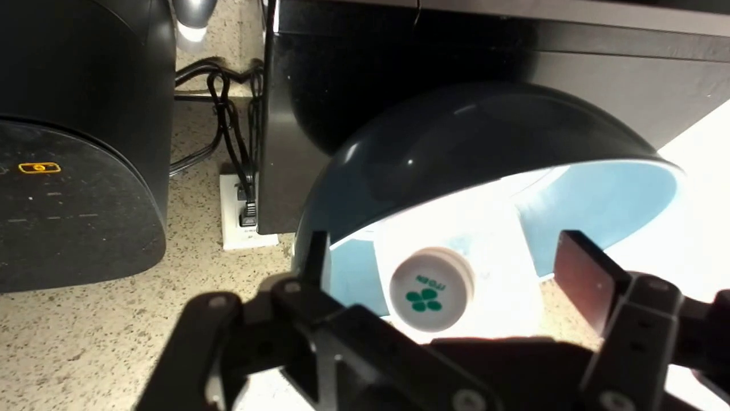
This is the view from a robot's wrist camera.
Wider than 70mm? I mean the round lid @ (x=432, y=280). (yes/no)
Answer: no
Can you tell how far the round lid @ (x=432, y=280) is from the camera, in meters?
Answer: 0.156
